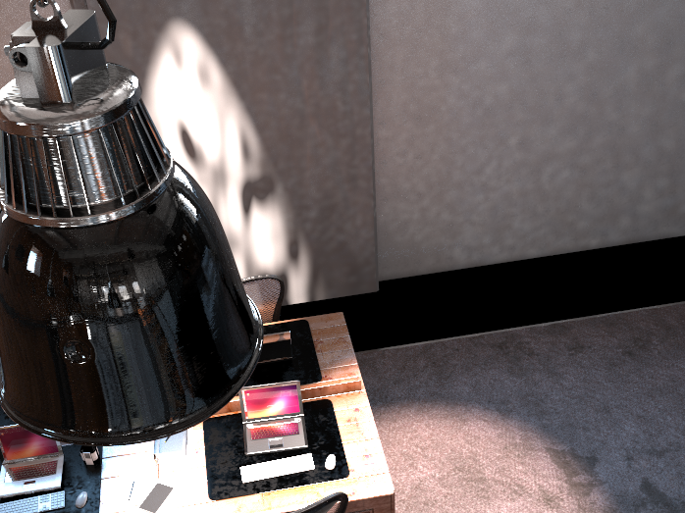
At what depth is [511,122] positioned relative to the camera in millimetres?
7287

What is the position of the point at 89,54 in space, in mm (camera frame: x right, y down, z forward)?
(-340, -272, 1174)

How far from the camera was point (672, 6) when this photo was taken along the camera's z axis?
6974 mm

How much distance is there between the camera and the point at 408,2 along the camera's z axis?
6567 millimetres

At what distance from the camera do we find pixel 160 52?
6093 millimetres

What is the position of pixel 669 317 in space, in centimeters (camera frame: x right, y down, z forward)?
(271, 51, 730)

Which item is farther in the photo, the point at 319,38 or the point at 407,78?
the point at 407,78

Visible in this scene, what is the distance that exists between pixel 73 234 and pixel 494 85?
6.25m

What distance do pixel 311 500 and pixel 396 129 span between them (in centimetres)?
331

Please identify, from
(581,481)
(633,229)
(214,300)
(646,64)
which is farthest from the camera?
(633,229)

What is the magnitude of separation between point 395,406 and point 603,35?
3.33 metres

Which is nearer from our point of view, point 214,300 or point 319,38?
point 214,300

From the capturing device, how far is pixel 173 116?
6.37m

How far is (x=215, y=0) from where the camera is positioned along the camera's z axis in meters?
5.97

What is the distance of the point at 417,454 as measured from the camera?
6.19 meters

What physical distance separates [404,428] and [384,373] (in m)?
0.61

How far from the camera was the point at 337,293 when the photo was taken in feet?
24.8

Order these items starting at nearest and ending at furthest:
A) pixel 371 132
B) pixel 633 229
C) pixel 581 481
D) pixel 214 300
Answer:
pixel 214 300
pixel 581 481
pixel 371 132
pixel 633 229

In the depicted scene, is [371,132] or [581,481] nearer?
[581,481]

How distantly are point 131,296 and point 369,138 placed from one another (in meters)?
5.67

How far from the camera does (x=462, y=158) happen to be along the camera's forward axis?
7.40 meters

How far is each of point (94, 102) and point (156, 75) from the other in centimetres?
525

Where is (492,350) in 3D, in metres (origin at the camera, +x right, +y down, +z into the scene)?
(1.21, 0.77, 7.08)
